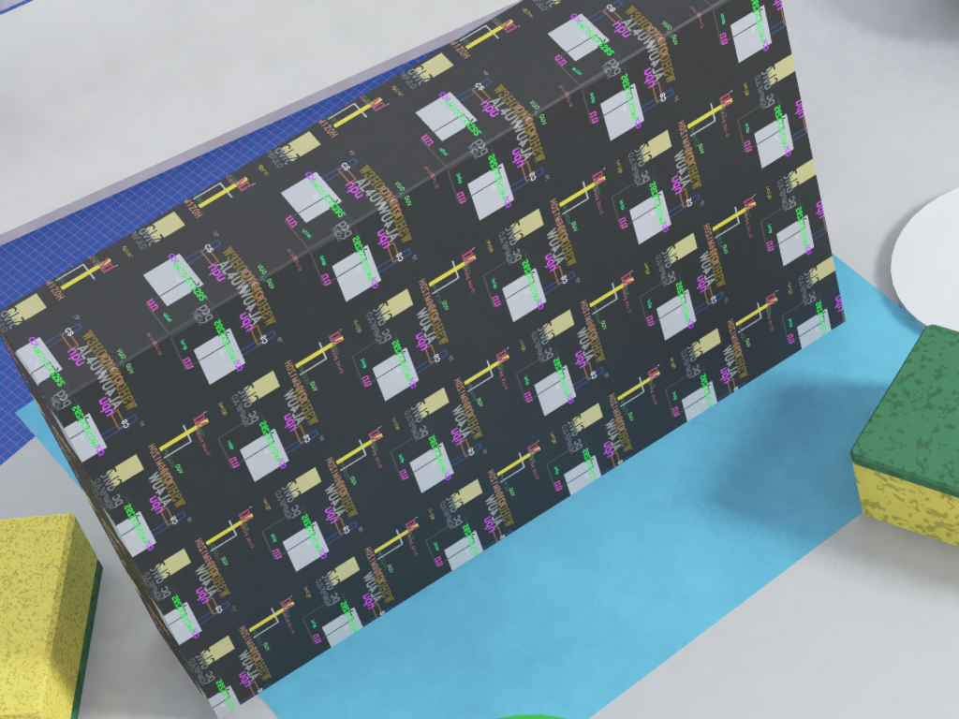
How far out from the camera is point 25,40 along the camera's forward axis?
9.291 ft

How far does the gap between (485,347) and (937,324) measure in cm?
19.9

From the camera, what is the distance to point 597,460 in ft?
3.75

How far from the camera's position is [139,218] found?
8.717ft

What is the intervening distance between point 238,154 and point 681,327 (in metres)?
1.60

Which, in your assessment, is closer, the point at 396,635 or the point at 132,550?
the point at 132,550

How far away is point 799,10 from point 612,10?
0.28 metres

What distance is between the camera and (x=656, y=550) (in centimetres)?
112.3

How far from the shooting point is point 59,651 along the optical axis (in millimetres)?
1120

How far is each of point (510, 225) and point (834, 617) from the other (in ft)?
0.63

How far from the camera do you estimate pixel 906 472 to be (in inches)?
42.19

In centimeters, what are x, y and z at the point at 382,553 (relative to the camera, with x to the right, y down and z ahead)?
(-3.7, 7.3, 110.9)

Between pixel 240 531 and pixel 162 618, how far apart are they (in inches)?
1.95

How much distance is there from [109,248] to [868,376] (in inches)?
12.44

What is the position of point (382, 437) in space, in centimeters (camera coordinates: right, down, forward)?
(-3.5, 2.8, 107.0)

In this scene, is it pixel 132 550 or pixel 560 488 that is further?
pixel 560 488

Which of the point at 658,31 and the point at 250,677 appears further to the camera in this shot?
the point at 250,677

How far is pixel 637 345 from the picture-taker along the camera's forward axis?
111.4 centimetres

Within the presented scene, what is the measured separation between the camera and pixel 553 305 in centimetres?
107.6

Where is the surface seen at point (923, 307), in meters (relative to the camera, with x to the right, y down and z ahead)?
(0.176, -0.021, 1.164)

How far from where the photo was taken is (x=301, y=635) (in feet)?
3.65
